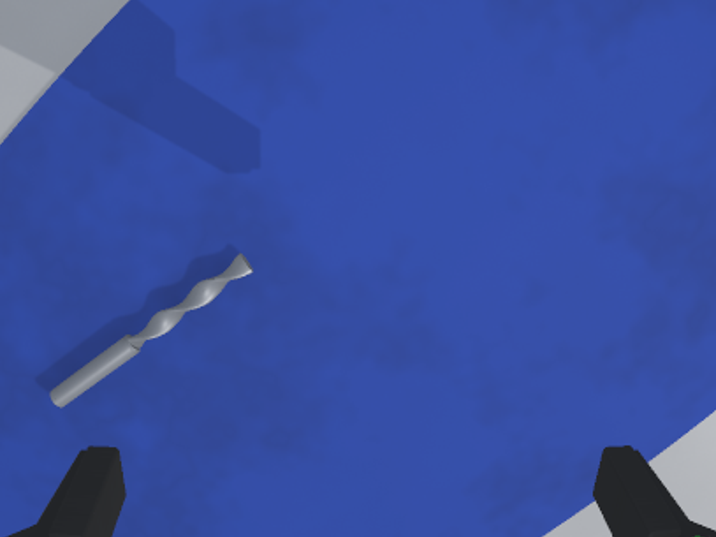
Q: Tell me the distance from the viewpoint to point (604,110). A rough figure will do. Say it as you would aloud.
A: Twenty centimetres.
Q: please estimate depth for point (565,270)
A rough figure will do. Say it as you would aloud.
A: Twenty-two centimetres.
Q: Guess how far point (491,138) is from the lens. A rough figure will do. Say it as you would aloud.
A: Twenty centimetres.
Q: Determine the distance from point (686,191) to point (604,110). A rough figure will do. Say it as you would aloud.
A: Four centimetres.
